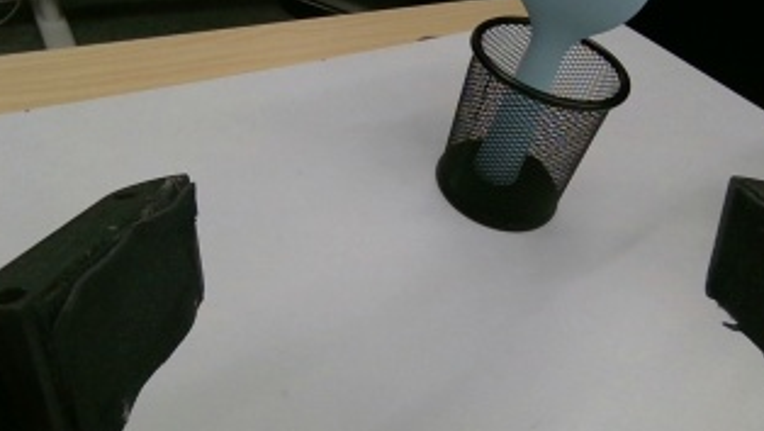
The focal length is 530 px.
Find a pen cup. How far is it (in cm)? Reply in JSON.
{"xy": [517, 118], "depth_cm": 27.4}
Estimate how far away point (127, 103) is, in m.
0.33
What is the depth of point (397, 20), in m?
0.55
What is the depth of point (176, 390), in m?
0.21
